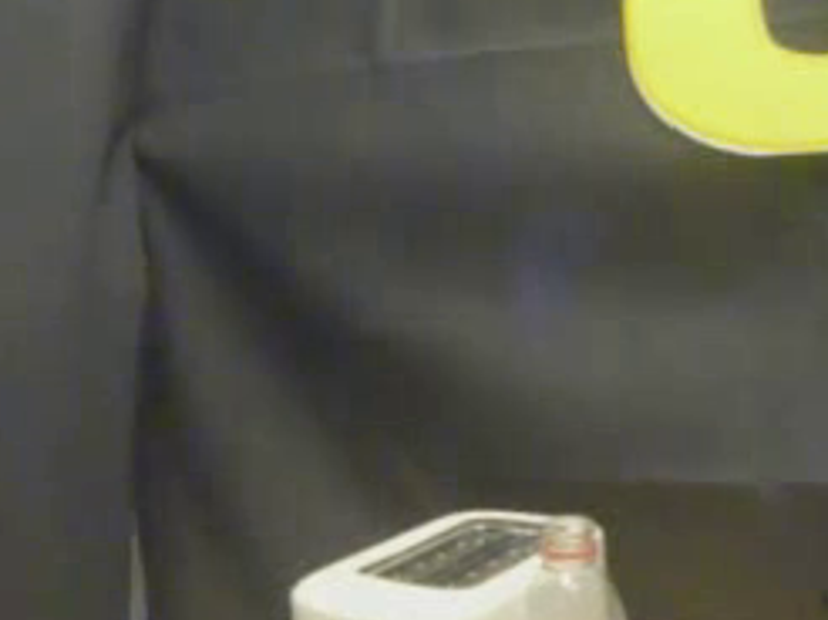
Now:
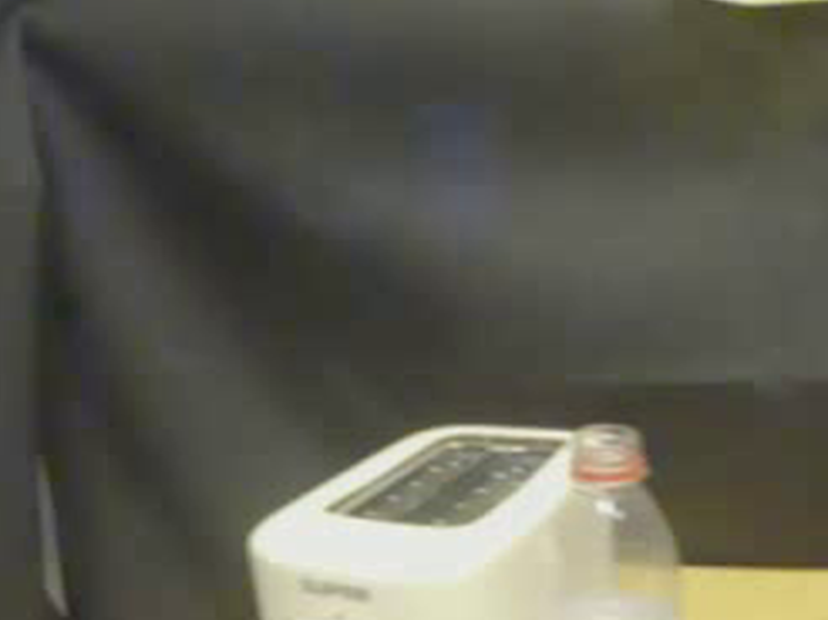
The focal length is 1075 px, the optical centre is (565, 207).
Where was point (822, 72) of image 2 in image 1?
[821, 211]
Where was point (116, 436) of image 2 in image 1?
[200, 504]
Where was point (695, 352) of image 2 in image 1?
[700, 456]
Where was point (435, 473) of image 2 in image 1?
[459, 547]
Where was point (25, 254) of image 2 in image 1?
[127, 345]
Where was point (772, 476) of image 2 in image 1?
[760, 566]
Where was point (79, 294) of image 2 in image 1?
[173, 381]
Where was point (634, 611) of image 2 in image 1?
out of view
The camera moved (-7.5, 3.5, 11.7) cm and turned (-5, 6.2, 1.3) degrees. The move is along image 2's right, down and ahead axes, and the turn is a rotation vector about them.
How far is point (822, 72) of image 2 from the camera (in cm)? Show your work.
Match in image 1: (821, 211)
Lens distortion: too large to triangulate
Depth ≈ 76.7 cm
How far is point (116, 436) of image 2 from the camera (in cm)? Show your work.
Match in image 1: (200, 504)
Lens distortion: too large to triangulate
Depth ≈ 90.6 cm
